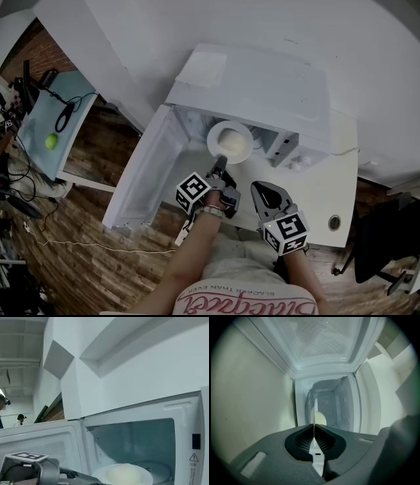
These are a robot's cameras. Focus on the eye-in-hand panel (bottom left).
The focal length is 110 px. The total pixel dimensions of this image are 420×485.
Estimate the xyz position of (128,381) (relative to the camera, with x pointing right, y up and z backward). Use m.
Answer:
(0.141, 0.120, -0.672)

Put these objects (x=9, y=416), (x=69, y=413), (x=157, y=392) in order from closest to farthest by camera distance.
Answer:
(x=157, y=392) < (x=69, y=413) < (x=9, y=416)

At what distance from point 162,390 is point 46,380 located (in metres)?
2.247

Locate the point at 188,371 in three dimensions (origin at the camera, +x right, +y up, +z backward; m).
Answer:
(0.347, 0.140, -0.412)

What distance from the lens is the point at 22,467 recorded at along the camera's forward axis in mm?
130

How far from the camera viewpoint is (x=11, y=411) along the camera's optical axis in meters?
4.445

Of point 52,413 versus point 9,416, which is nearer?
point 52,413

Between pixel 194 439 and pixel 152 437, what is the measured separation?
0.343m

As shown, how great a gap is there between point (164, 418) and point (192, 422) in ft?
0.145

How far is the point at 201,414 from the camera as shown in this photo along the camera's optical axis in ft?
0.397

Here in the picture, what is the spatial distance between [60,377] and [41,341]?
2.277 meters

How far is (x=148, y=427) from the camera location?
46.3 cm

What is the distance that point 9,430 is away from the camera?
246 mm

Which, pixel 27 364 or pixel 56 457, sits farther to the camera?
pixel 27 364

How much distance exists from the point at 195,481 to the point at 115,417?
199 mm

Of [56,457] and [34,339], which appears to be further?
[34,339]

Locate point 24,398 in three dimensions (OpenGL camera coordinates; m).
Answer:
(-4.040, 0.345, -4.935)

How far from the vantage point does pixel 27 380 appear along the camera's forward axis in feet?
13.279

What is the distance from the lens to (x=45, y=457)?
0.165 metres

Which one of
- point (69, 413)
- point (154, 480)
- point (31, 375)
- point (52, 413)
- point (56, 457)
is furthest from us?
point (31, 375)

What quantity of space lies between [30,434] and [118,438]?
364 mm

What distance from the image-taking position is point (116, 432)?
1.562ft

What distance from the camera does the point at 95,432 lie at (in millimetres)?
388
